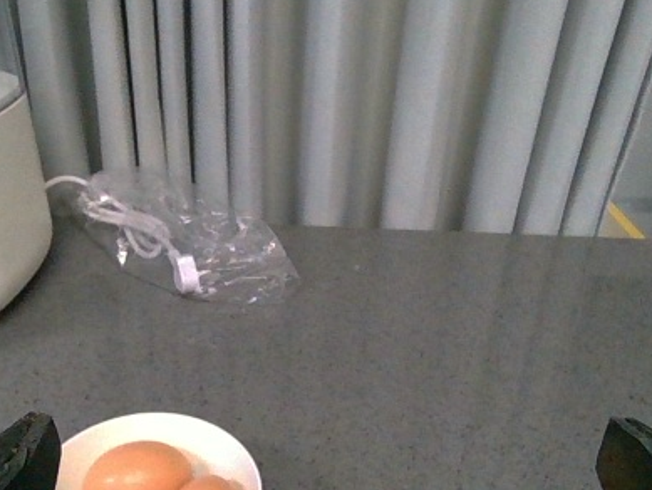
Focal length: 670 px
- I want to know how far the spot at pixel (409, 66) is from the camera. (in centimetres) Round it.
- 67 cm
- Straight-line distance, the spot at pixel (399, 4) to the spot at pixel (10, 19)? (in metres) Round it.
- 0.37 m
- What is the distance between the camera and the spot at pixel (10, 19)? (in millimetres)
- 624 mm
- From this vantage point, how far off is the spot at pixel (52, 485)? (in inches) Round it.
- 4 in
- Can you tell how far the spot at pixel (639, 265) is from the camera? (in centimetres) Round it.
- 69 cm
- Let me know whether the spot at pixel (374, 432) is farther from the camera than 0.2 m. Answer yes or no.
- yes
